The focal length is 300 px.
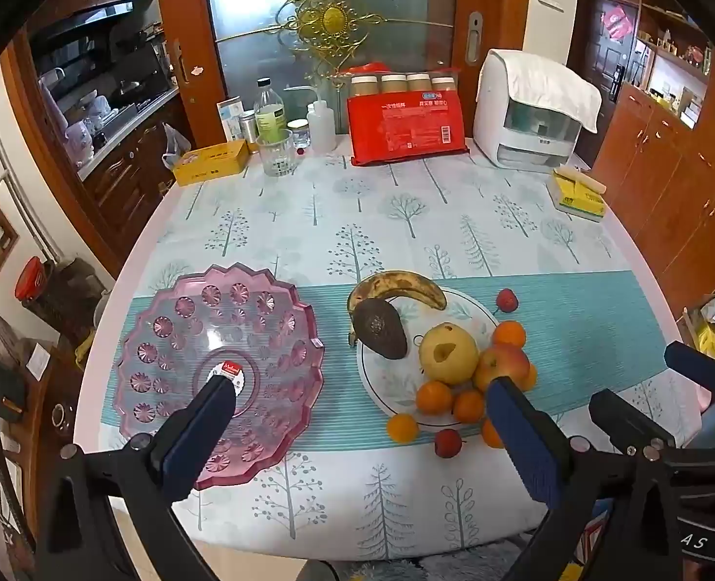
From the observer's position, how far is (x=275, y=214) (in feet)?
1.761

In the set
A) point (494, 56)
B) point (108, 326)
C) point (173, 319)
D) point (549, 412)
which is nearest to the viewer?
point (549, 412)

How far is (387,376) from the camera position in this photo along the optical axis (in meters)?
0.353

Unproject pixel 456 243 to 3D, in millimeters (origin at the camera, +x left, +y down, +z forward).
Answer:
(-166, -79, 483)

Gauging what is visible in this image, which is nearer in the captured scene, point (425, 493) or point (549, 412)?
point (425, 493)

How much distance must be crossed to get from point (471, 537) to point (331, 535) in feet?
0.509

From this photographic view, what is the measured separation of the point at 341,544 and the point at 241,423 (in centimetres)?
18.3

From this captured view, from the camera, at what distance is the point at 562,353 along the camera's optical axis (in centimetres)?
35.6

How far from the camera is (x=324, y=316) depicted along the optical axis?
40.5 cm

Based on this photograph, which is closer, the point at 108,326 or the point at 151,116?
the point at 108,326

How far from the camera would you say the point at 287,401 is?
302 millimetres

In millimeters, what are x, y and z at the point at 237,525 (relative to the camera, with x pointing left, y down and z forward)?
(136, 265, 240)

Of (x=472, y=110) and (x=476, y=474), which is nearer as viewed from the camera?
(x=476, y=474)

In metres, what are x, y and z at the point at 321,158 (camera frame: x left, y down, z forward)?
(0.084, -0.311, 0.657)

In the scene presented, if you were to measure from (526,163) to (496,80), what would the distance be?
23.1 cm

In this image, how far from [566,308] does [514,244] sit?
0.489 feet

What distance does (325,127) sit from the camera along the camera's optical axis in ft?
2.069

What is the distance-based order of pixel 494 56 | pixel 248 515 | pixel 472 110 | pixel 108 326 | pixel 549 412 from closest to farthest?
pixel 248 515, pixel 549 412, pixel 108 326, pixel 494 56, pixel 472 110

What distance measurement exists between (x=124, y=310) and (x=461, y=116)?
825mm

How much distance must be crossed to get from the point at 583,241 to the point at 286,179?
2.143ft

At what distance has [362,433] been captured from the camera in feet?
1.023

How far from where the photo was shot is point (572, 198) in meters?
0.509

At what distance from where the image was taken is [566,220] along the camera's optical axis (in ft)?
1.733
